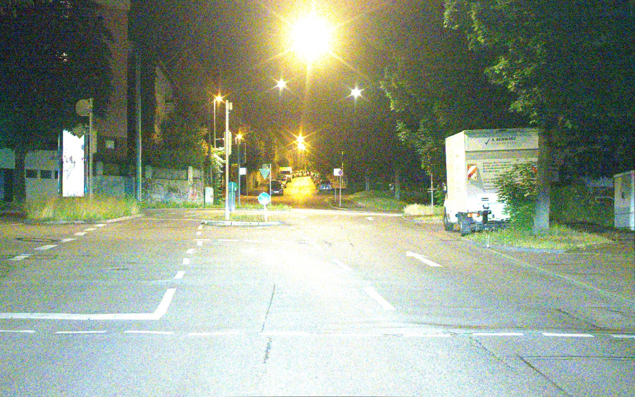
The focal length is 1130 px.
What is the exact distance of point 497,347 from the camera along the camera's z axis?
10807mm

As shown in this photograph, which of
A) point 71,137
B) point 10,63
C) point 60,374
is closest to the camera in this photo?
point 60,374

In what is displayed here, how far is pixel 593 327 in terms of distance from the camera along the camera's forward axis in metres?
12.6

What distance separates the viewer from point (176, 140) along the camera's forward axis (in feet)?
252

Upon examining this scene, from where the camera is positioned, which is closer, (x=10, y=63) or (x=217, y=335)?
(x=217, y=335)

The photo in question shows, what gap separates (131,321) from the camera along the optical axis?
1250 cm

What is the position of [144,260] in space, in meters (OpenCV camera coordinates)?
(-3.27, 1.26, 21.63)

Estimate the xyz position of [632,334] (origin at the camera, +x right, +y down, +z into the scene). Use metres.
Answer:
(3.34, 1.47, 11.94)

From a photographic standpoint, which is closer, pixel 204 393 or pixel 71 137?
pixel 204 393

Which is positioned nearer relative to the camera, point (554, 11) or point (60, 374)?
point (60, 374)

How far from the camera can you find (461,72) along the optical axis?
42255 millimetres

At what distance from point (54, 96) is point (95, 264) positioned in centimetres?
2924

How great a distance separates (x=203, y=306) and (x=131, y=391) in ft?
18.5

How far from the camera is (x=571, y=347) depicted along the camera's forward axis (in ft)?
35.5

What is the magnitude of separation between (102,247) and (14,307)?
1135 centimetres

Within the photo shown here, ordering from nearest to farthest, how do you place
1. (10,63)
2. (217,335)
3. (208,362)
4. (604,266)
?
(208,362)
(217,335)
(604,266)
(10,63)

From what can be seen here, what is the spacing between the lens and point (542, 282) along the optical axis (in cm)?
1806

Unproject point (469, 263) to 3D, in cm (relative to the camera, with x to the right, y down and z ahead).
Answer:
(306, 136, 2242)

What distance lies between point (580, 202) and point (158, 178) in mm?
34261

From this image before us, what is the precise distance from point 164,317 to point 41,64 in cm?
3716

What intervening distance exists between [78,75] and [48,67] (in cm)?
133

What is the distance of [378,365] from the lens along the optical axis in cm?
971

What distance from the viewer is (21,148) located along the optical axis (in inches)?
2437
